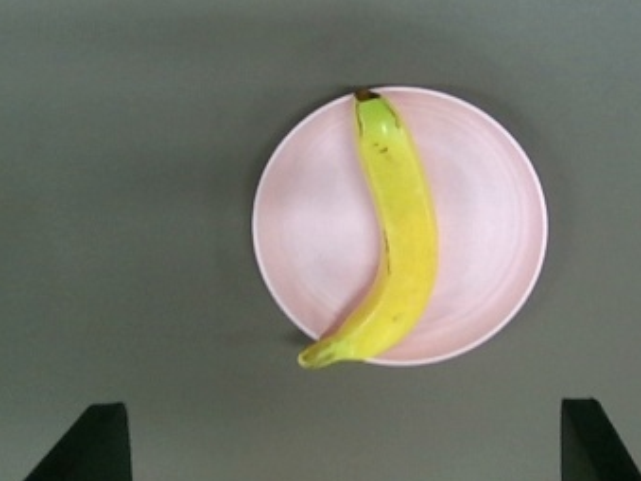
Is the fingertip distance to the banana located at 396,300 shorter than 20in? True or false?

True.

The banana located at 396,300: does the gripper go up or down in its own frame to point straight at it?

Down.

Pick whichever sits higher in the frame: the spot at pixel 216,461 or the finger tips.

The finger tips.

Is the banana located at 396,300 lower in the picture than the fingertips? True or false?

False.

